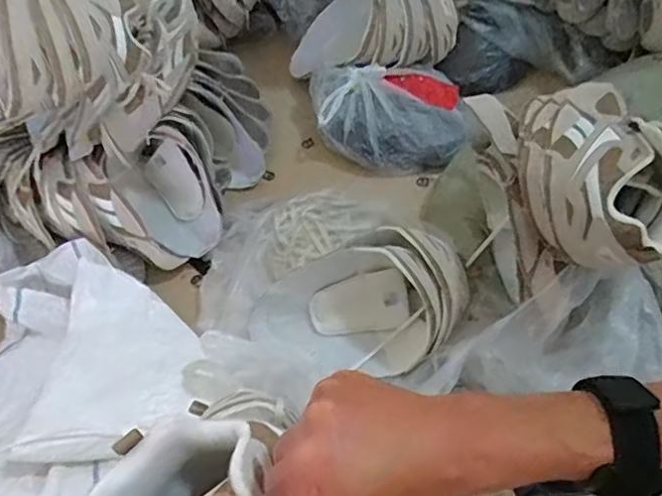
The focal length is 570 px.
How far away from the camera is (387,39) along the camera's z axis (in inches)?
37.55

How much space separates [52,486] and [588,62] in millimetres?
1052

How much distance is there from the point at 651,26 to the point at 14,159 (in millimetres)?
1005

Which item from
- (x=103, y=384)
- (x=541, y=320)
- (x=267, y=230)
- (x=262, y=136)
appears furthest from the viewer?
(x=262, y=136)

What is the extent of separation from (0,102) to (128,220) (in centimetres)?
22.0

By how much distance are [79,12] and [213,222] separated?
0.33 meters

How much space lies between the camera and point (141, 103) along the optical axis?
2.695ft

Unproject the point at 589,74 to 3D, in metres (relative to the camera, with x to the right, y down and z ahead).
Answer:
(0.473, -0.317, 1.015)

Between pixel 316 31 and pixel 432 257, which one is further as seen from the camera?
pixel 316 31

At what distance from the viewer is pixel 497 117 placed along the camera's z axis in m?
0.66

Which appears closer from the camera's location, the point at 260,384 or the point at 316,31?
the point at 260,384

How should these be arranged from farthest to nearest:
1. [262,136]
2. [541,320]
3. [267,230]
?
1. [262,136]
2. [267,230]
3. [541,320]

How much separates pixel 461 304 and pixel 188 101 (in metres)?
0.56

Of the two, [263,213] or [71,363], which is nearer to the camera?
[71,363]

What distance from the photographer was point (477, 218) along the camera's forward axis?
2.673 feet

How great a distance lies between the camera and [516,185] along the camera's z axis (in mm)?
655

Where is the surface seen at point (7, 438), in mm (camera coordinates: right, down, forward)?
(-387, 229, 707)

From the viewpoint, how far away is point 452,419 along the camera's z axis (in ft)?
0.90

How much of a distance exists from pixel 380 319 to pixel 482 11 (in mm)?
603

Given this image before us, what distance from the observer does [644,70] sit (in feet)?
2.85

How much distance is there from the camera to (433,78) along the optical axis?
968 mm

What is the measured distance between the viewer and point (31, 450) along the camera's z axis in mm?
682

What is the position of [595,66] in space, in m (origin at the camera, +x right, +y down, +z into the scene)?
(0.482, -0.330, 1.007)
